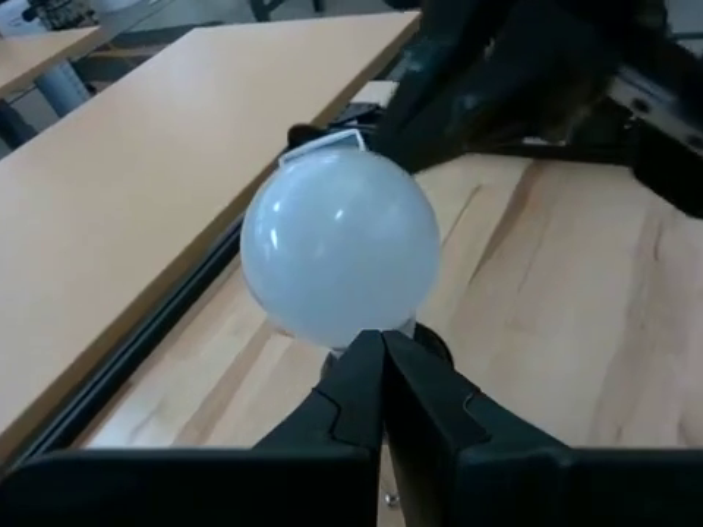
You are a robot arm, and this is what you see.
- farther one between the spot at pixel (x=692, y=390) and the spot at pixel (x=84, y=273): The spot at pixel (x=84, y=273)
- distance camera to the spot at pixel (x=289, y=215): 12.5cm
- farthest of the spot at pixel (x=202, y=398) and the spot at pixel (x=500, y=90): The spot at pixel (x=202, y=398)
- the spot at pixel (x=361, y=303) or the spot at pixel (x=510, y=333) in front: The spot at pixel (x=361, y=303)
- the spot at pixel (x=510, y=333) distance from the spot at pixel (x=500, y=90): 31.3cm
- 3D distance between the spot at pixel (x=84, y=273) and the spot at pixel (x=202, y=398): 32.7cm
